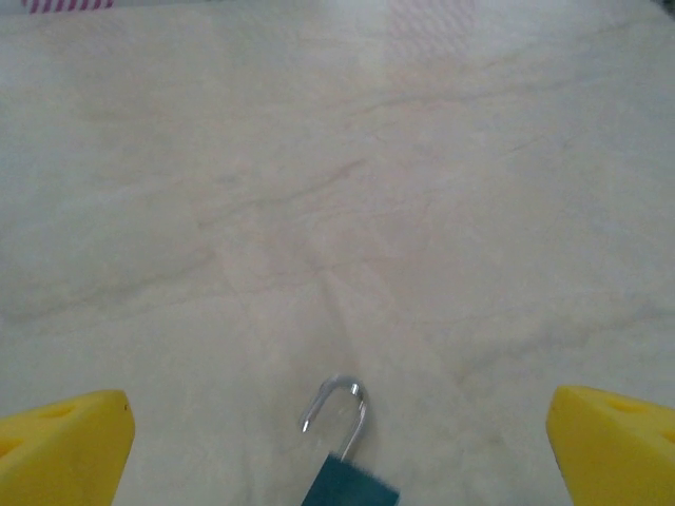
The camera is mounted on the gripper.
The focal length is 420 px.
Of the point at [648, 61] and the padlock at [345, 483], the lower depth value goes to the padlock at [345, 483].
Straight-line distance, the point at [216, 304] to the padlock at [345, 483]: 8.8 cm.
From where the picture was taken, the point at [380, 350] is about 15.8 cm away.
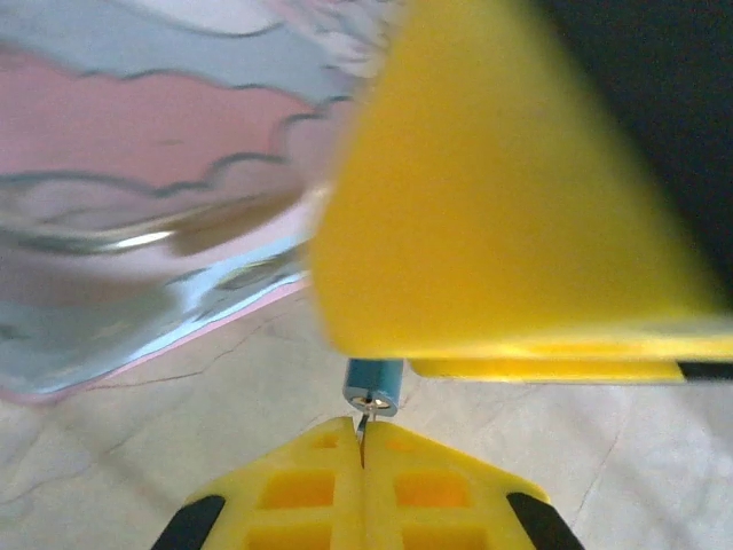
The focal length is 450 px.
Of the point at [164, 370] and the small blue-barrelled metal key at [375, 386], the lower depth value goes to the small blue-barrelled metal key at [375, 386].
Straight-line distance, the small blue-barrelled metal key at [375, 386] to the point at [289, 364]: 4.8 cm.
From where the picture was taken, the point at [597, 520] is about 17.1 cm away.
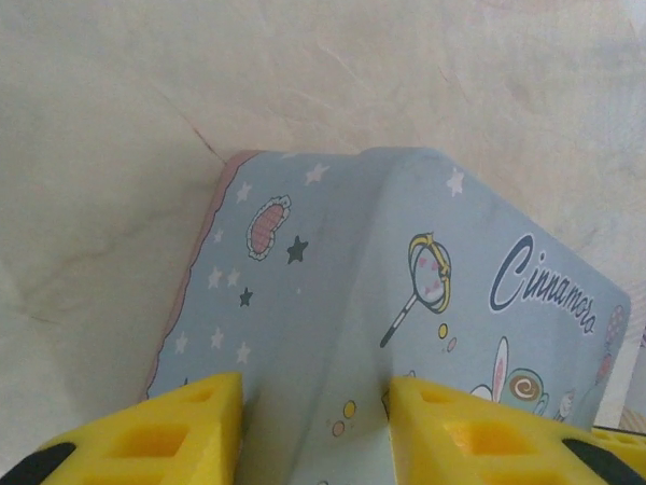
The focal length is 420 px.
Of the point at [616, 296] and the box at [407, 301], the lower depth value goes to the box at [407, 301].
Straight-line distance, the point at [268, 331] to the box at [407, 301]: 3.2 cm.
From where the picture was taken, the point at [166, 336] is about 13.2 cm away.
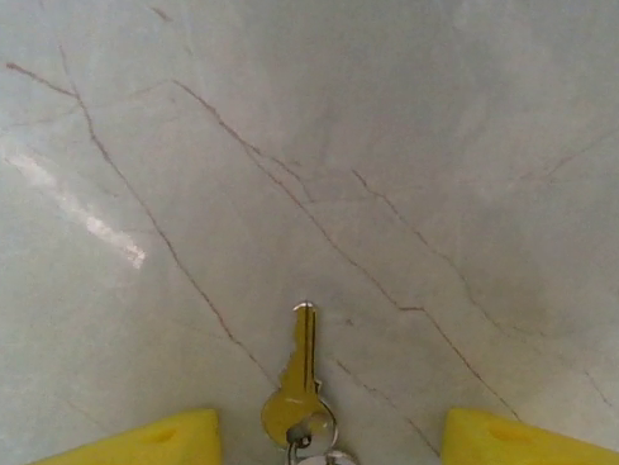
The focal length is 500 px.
Straight-line distance, the point at [250, 388] to the brass key at [294, 379]: 0.9 cm.
From where the picture was taken, the brass key at [294, 379] is about 8.6 cm away.
